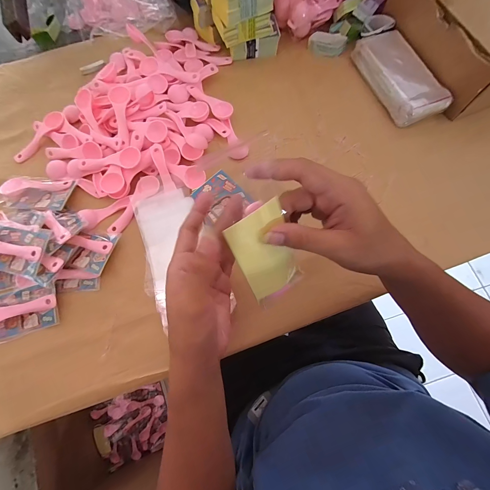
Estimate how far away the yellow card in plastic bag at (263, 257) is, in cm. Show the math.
Opposite edges: (249, 214), (286, 288)
Physical span across the view ≈ 8.2 cm
Span in pixels = √((286 - 249)² + (288 - 214)²) = 83 px
Focal length ≈ 250 px
Distance = focal length × physical span / span in pixels = 250 × 8.2 / 83 = 24.7 cm
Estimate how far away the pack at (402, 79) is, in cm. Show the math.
Opposite edges: (372, 35), (428, 116)
Physical span across the view ≈ 17.7 cm
Span in pixels = √((428 - 372)² + (116 - 35)²) = 98 px
Distance = focal length × physical span / span in pixels = 250 × 17.7 / 98 = 45.2 cm
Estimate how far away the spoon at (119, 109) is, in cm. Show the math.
Opposite edges: (117, 86), (128, 146)
Physical span across the view ≈ 10.2 cm
Span in pixels = √((128 - 117)² + (146 - 86)²) = 61 px
Distance = focal length × physical span / span in pixels = 250 × 10.2 / 61 = 41.8 cm
